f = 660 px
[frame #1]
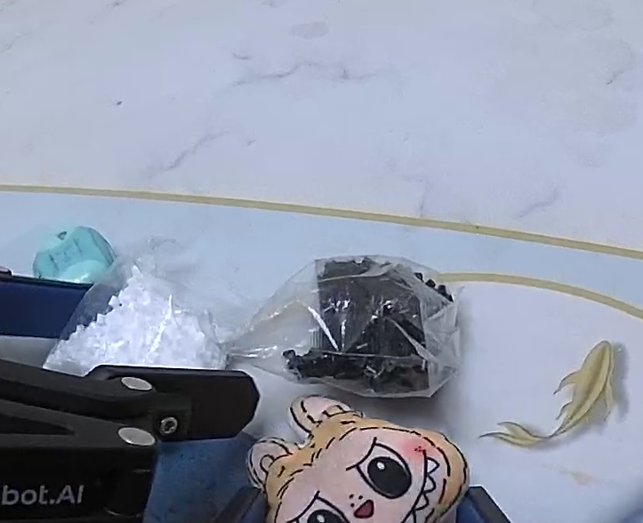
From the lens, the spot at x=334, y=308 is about 17.9 centimeters away.
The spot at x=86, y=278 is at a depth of 22.2 centimeters.
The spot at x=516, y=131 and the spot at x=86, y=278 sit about 17.8 centimeters from each other.
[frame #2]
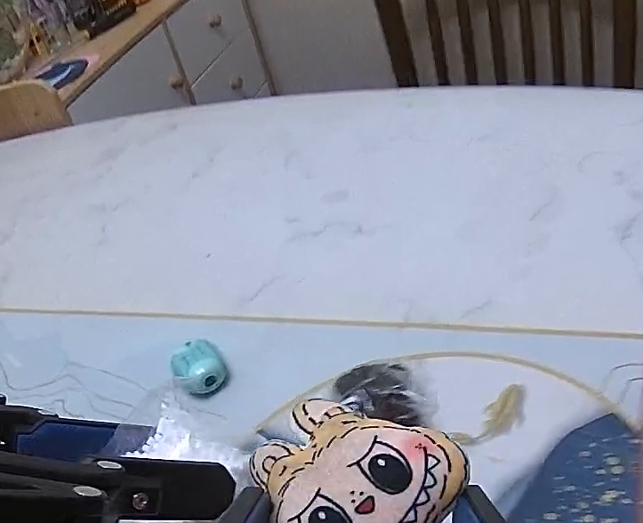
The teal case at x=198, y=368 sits 38.3 centimeters from the camera.
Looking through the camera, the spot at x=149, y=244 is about 53.5 centimeters away.
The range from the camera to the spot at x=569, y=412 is 31.8 centimeters.
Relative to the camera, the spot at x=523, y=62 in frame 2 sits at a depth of 113.6 centimeters.
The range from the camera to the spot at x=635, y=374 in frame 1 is 18.7 centimeters.
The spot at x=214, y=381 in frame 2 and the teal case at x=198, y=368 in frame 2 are 1.2 centimeters apart.
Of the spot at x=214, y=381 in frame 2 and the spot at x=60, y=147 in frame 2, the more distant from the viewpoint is the spot at x=60, y=147 in frame 2.
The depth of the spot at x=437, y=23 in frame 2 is 111.7 centimeters.
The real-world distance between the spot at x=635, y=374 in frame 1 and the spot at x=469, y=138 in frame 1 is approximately 12.2 centimeters.
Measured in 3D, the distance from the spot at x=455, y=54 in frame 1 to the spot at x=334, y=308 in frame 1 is 18.3 centimeters.
